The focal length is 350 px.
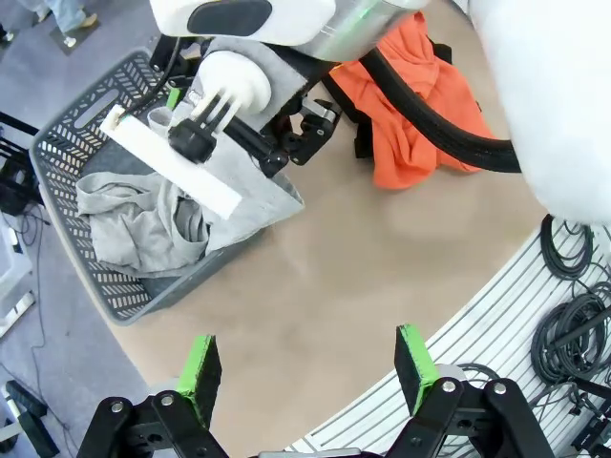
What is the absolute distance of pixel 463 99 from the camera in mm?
443

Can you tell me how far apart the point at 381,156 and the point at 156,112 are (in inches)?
13.31

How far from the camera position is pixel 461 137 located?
19.1cm

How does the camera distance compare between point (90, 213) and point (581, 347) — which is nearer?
point (90, 213)

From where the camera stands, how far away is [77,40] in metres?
1.54

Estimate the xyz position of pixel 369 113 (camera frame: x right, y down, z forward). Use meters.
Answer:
(0.087, -0.157, 0.439)

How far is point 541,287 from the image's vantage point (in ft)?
1.99

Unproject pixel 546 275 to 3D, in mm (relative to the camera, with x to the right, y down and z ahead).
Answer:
(518, 97, 610)

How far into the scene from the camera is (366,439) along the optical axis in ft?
1.86

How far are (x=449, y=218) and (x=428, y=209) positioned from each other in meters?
0.04

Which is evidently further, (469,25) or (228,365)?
(469,25)

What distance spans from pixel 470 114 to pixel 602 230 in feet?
1.77

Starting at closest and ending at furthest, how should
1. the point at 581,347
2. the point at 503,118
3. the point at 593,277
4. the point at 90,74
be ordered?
the point at 503,118
the point at 581,347
the point at 593,277
the point at 90,74

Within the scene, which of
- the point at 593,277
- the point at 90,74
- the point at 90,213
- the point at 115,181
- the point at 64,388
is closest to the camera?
the point at 90,213

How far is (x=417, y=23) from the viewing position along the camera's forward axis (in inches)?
19.17

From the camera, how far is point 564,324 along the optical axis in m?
0.56

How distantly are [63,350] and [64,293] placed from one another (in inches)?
11.02

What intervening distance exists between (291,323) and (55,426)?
1.72 metres

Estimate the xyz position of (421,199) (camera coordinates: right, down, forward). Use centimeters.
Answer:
(17.0, -4.4, 48.3)

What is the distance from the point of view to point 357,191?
1.590 ft

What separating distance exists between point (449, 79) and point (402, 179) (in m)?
0.17

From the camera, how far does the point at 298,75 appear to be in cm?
18.5

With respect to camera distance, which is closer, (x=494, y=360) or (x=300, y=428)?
(x=300, y=428)
